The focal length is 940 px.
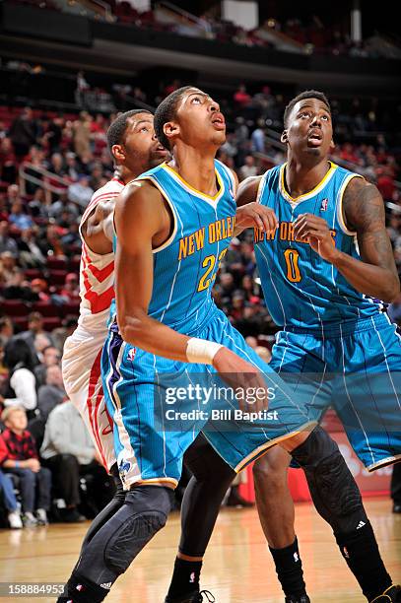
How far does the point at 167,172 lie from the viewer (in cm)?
375

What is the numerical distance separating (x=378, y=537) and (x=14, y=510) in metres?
3.46

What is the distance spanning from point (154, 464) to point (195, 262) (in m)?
0.82

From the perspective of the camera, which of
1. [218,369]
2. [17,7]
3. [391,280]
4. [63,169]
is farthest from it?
[17,7]

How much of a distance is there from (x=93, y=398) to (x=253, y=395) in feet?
3.76

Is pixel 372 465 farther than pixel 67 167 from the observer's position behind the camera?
No

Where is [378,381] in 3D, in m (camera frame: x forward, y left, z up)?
(4.12, -0.78, -0.35)

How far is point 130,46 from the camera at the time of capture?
2422 centimetres

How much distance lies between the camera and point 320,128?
440 centimetres

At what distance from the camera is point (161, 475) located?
11.2ft

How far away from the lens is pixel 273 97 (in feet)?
89.2

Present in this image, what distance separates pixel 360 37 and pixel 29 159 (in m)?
16.8

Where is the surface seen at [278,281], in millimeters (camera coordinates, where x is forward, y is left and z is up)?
(4398, -363, 94)

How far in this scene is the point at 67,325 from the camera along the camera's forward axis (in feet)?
39.3

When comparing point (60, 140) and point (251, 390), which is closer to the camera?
point (251, 390)

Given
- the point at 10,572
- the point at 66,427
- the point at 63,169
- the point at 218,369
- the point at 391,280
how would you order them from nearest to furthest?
1. the point at 218,369
2. the point at 391,280
3. the point at 10,572
4. the point at 66,427
5. the point at 63,169

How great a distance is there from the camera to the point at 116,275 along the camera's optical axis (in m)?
3.45

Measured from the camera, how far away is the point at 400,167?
2525 cm

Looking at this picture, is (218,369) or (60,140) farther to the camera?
(60,140)

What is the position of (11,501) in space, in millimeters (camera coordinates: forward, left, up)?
(8633, 1730, -1824)

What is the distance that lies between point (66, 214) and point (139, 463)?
12841 millimetres

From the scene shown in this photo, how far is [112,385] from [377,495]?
7745mm

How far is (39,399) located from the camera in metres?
9.84
